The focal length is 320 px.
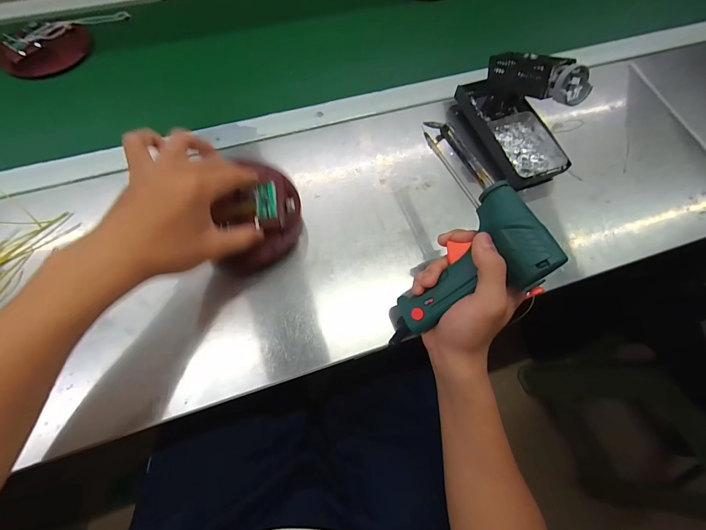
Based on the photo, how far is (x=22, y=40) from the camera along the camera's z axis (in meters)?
0.446

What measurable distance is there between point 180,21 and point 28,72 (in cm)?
23.6

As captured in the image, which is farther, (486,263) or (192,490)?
(192,490)

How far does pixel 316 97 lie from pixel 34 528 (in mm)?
1076

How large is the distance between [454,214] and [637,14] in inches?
49.29

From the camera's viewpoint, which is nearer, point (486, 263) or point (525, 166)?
point (486, 263)

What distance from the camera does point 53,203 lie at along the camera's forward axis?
0.375 meters

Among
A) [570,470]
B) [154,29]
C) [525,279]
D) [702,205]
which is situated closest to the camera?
[525,279]

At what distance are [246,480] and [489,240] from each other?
0.385 metres

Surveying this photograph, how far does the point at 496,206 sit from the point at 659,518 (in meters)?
1.112

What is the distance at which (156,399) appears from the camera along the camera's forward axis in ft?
1.225

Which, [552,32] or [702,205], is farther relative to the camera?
[552,32]

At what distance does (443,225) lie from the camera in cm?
37.9

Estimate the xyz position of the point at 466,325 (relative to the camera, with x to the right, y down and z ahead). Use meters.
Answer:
(0.094, 0.050, 0.262)

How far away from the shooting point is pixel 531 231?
25.3 centimetres

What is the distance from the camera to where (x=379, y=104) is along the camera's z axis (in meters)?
0.451

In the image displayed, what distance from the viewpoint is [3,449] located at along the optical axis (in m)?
0.221

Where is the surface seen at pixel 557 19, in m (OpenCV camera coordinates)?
(0.758, -0.911, 1.182)

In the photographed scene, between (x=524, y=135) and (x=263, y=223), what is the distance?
368mm

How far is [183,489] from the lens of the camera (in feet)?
1.221

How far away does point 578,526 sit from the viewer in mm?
1012

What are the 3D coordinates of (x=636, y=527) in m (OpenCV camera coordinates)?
(0.777, 0.717, 0.870)

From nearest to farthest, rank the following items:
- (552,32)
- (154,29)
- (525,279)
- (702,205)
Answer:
(525,279), (702,205), (154,29), (552,32)
